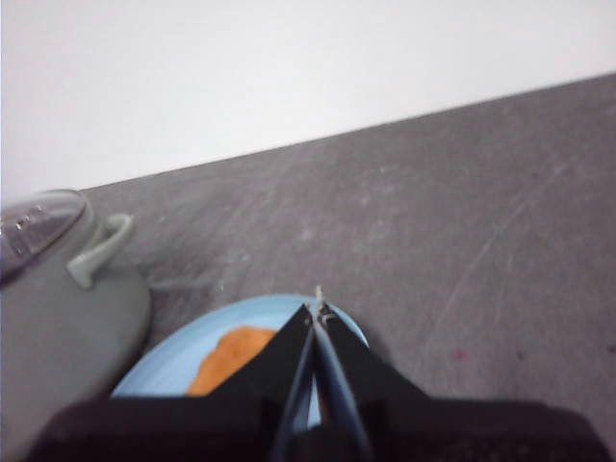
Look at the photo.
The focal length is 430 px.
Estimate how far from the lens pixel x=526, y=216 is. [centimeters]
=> 40.9 cm
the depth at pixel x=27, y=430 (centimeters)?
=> 29.7 cm
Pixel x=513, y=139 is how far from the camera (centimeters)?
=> 55.3 cm
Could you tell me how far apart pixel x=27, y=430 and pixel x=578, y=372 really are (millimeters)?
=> 362 mm
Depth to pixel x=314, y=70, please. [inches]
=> 28.9 in
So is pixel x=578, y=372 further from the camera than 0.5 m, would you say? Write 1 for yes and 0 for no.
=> 0
